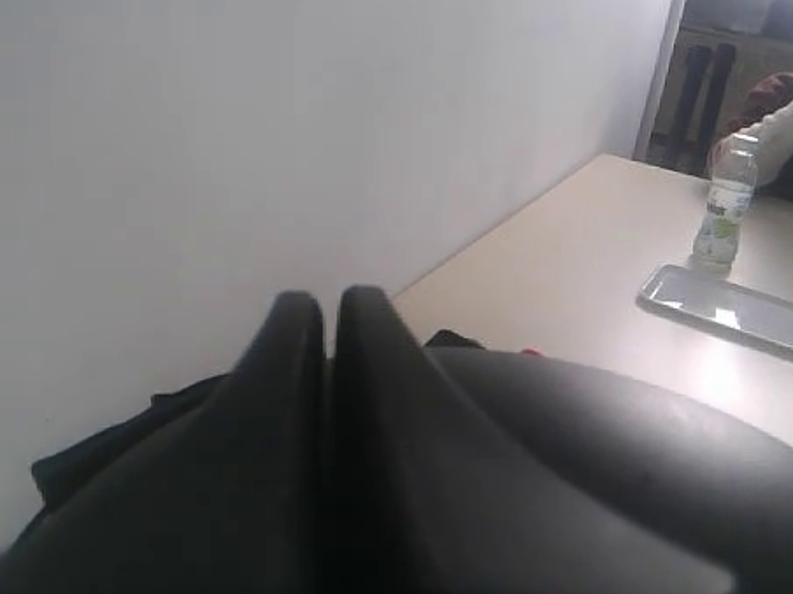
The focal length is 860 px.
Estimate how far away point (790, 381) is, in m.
0.755
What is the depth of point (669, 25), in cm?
131.1
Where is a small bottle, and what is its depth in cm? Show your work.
Location: (735, 169)
Endpoints: (708, 266), (746, 135)
Apparent size = √((746 − 708)² + (266 − 135)²) = 136 px
Physical size ≈ 15.1 cm
Depth = focal length × physical size ÷ apparent size = 860 × 15.1 ÷ 136 = 95.5 cm
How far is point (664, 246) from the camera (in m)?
1.017
